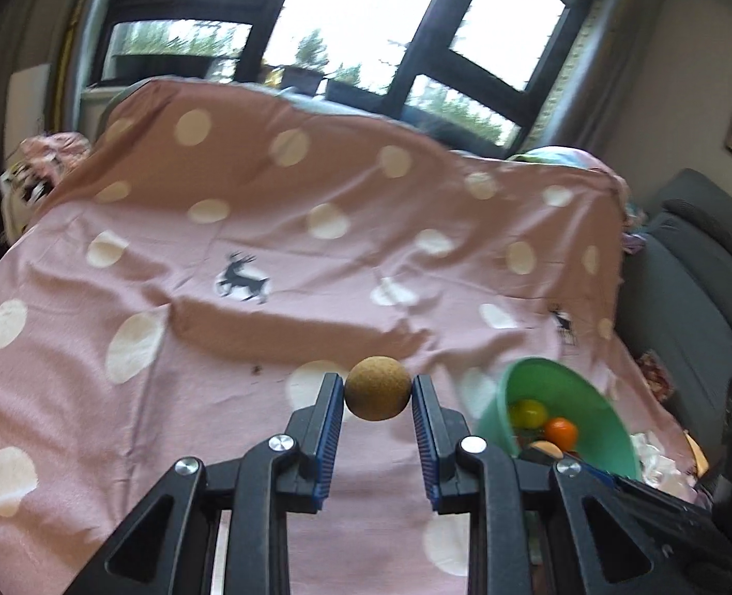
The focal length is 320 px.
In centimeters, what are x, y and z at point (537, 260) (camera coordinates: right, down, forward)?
(35.7, -8.0, 59.1)

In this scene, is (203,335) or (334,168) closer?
(203,335)

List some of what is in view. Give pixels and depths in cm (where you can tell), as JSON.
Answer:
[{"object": "round brown fruit", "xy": [377, 387], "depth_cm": 11.1}, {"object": "pink dotted cloth", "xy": [184, 287], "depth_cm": 28.6}, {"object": "grey sofa", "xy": [701, 287]}]

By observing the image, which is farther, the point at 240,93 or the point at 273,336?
the point at 240,93

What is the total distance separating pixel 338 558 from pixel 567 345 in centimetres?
54.8

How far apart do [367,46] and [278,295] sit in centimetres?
115.4

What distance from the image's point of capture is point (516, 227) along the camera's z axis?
1.994ft

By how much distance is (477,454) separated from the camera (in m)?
0.069

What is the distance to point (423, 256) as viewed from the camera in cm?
53.2

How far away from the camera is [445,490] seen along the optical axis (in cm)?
6.3

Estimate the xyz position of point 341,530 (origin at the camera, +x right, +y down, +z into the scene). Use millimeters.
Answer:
(-20, 169, 185)

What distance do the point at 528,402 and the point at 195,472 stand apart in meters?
0.351

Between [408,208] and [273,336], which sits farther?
[408,208]

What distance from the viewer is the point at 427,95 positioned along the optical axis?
111.6 cm

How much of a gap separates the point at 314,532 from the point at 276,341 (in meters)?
0.178

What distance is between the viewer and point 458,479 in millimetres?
66

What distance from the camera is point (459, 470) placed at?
0.226ft

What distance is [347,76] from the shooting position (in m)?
1.043
